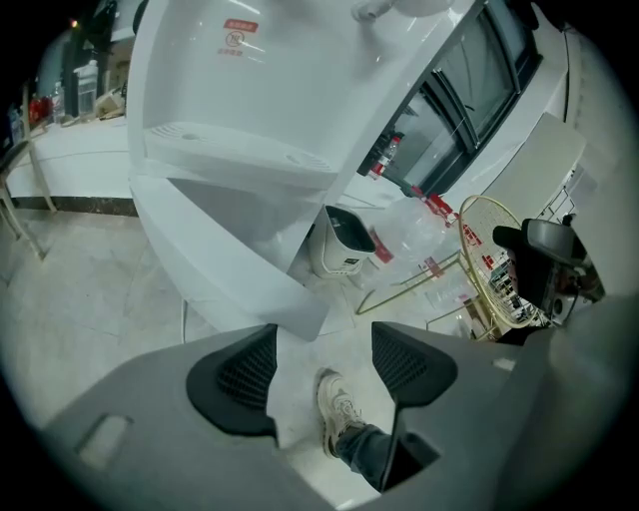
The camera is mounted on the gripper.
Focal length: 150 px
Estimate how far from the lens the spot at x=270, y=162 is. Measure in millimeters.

Around 135 mm.

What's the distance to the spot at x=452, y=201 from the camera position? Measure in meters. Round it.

Around 1.08 m.

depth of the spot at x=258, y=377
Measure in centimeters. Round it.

Around 7 cm.

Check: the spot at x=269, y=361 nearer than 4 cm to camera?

No.

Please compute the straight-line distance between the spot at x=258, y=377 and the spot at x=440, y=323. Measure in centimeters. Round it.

Around 127 cm.

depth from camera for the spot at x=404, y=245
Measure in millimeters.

Around 530 mm.

